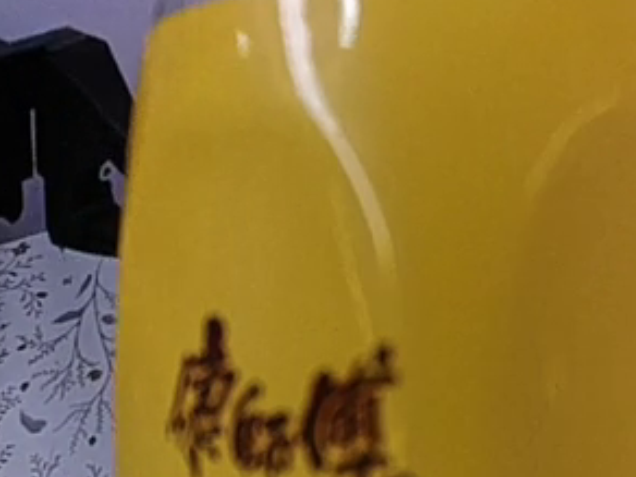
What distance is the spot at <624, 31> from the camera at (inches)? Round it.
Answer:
That's 2 in.
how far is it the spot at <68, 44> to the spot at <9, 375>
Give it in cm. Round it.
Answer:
That's roughly 40 cm.
